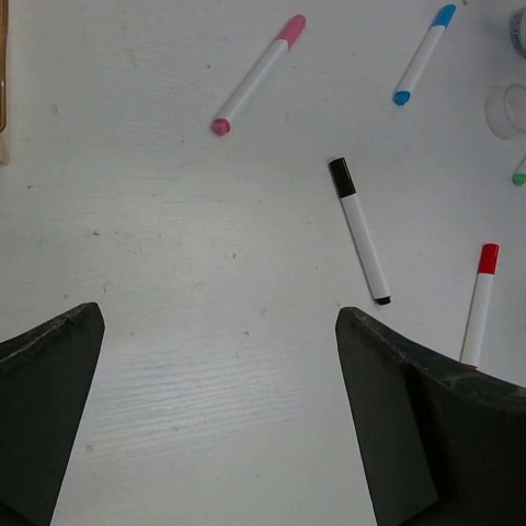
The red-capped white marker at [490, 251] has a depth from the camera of 40.0 centimetres.
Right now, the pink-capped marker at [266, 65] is 24.6 centimetres from the gripper tips.
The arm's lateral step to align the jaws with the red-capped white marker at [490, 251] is 24.5 centimetres to the right.
